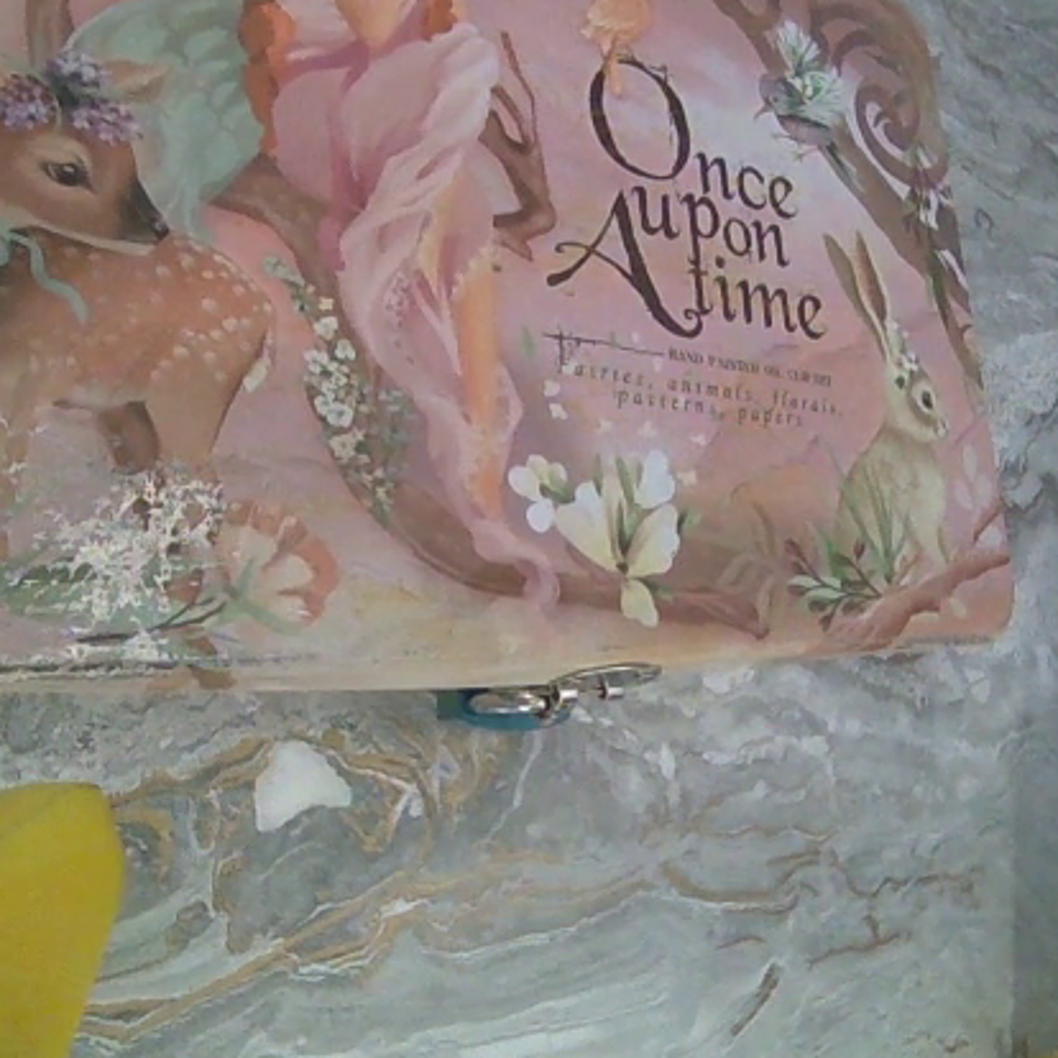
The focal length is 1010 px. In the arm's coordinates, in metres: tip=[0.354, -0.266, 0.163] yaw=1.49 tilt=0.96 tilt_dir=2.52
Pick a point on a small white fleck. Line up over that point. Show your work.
Small white fleck: at (302, 783)
Going straight down, the gripper lands at: (189, 821)
Error right in the picture ~ 0.023 m
Error up in the picture ~ 0.008 m
Picture right, in the arm's axes = (cos(yaw), sin(yaw)) = (cos(1.49), sin(1.49)) = (0.081, 0.997)
Picture up, in the arm's axes = (-sin(yaw), cos(yaw)) = (-0.997, 0.081)
Move = error right * picture right + error up * picture up = 0.023 * (0.081, 0.997) + 0.008 * (-0.997, 0.081) = (-0.006, 0.024) m
Goal = tip + move = (0.354, -0.266) + (-0.006, 0.024) = (0.348, -0.242) m
Length of the move = sqrt((-0.006)**2 + 0.024**2) = 0.025 m
Lined up to begin with (within 0.02 m)? 0.025 >= 0.02, so no
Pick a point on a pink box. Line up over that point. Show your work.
Pink box: at (405, 261)
Going straight down, the gripper lands at: (189, 821)
Error right in the picture ~ 0.001 m
Error up in the picture ~ 0.088 m
Picture right, in the arm's axes = (cos(yaw), sin(yaw)) = (cos(1.49), sin(1.49)) = (0.081, 0.997)
Picture up, in the arm's axes = (-sin(yaw), cos(yaw)) = (-0.997, 0.081)
Move = error right * picture right + error up * picture up = 0.001 * (0.081, 0.997) + 0.088 * (-0.997, 0.081) = (-0.088, 0.008) m
Goal = tip + move = (0.354, -0.266) + (-0.088, 0.008) = (0.266, -0.258) m
Length of the move = sqrt((-0.088)**2 + 0.008**2) = 0.088 m
Lined up to begin with (within 0.02 m)? 0.088 >= 0.02, so no
